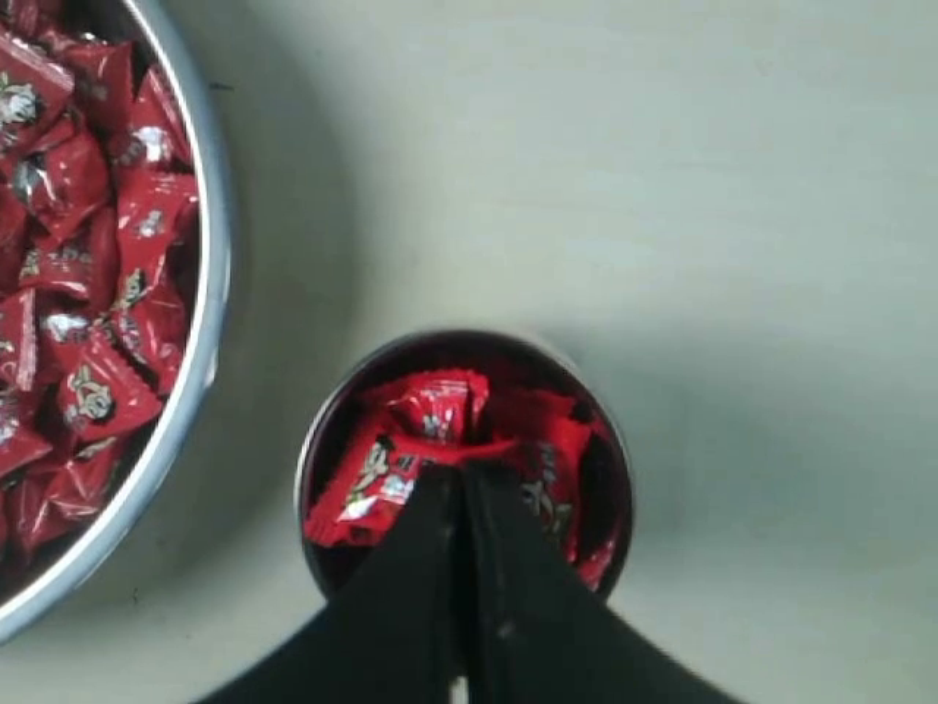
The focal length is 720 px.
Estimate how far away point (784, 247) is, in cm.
21.6
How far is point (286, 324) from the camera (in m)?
0.221
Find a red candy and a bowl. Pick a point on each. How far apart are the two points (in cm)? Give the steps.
Red candy: pixel (106, 402), depth ~ 19.9 cm
Bowl: pixel (138, 21), depth ~ 18.8 cm
Gap across the image ~ 10.1 cm
Depth gap = 19.9 - 18.8 = 1.1 cm
Distance = sqrt(gap across the image**2 + depth gap**2) = sqrt(10.1**2 + 1.1**2) = 10.2 cm
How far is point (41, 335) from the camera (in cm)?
20.5
